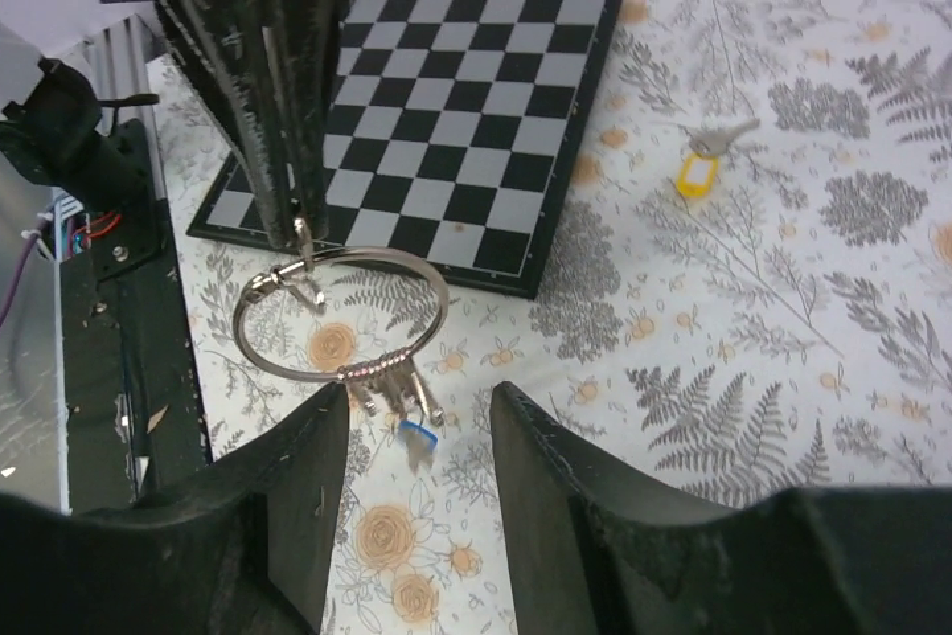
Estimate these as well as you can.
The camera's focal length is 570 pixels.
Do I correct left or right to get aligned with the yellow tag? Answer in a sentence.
Relative to the gripper, the yellow tag is on the right.

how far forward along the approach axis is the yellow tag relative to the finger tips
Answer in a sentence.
For the fingertips to be even with the yellow tag, the arm must advance 275 mm.

